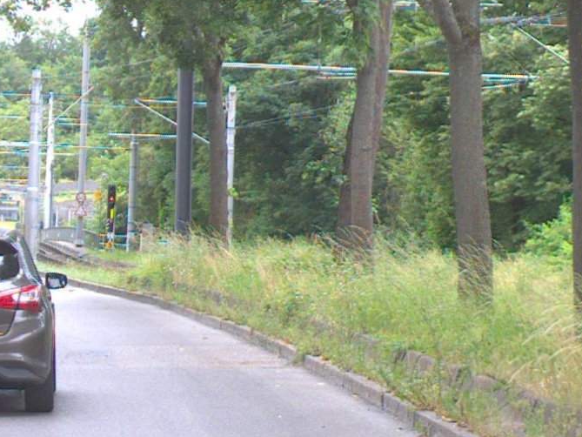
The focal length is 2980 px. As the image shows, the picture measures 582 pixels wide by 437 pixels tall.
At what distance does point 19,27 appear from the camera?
61.7 m

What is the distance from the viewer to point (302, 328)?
36667mm

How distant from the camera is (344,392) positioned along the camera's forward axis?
2650 centimetres

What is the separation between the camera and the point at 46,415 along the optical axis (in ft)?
75.9

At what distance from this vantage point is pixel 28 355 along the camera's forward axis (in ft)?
74.4

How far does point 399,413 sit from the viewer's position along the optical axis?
78.1ft

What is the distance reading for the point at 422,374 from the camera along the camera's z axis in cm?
2503

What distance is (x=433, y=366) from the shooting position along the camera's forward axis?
26.7m
